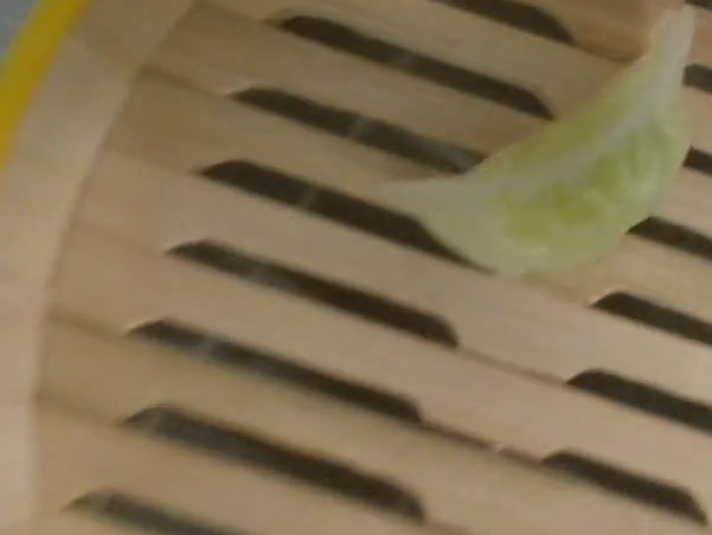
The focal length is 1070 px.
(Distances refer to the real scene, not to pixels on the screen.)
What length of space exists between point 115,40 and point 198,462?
0.236ft

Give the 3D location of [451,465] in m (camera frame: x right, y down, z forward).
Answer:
(0.016, 0.034, 0.186)

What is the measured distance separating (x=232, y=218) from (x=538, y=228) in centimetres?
5.5

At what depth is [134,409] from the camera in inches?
7.60

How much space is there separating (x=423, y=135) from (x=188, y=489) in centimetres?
7.4

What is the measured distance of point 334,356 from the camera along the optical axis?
0.192m

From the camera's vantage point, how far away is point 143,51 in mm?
195

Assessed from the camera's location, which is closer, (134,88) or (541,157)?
(541,157)

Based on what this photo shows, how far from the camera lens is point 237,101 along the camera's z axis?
19.8cm

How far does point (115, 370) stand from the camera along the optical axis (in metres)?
0.193

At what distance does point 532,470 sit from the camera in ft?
0.605

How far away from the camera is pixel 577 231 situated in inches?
7.03

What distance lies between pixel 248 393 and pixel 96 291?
1.23 inches

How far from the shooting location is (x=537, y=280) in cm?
18.9

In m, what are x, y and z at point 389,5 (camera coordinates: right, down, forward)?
(0.006, -0.048, 0.199)

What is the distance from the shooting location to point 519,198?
0.576 feet

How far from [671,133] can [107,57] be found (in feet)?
0.311

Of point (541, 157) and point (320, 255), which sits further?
point (320, 255)

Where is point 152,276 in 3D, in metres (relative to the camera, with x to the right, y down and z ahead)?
(-0.035, 0.002, 0.195)

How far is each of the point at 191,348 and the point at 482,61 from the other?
0.073 m
